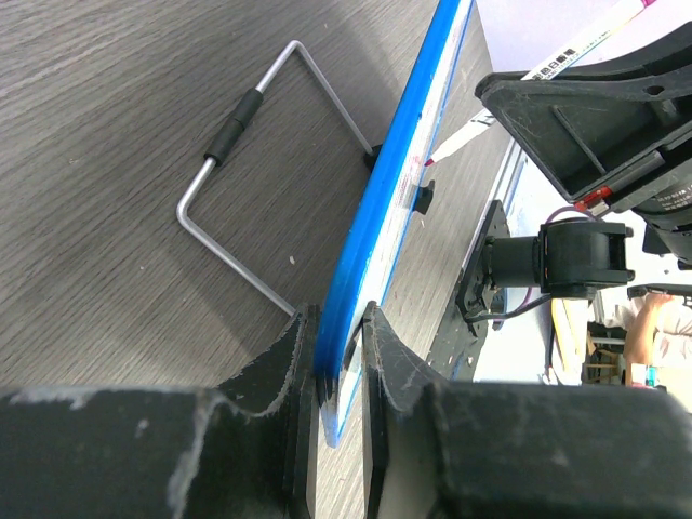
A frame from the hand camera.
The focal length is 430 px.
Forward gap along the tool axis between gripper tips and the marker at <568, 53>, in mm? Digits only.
134

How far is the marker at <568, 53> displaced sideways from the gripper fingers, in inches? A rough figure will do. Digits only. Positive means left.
-5

